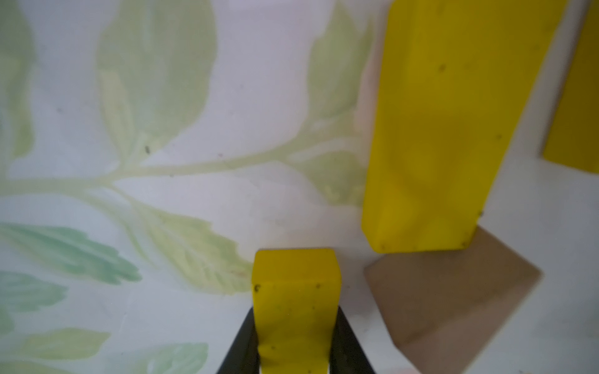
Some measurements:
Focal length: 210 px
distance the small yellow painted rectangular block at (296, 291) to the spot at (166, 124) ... 6.4 cm.
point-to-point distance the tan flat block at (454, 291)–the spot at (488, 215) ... 3.9 cm.
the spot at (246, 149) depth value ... 6.7 cm.
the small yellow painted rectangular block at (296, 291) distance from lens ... 7.1 cm.
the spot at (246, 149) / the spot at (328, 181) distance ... 2.9 cm.
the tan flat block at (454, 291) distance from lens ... 6.1 cm.
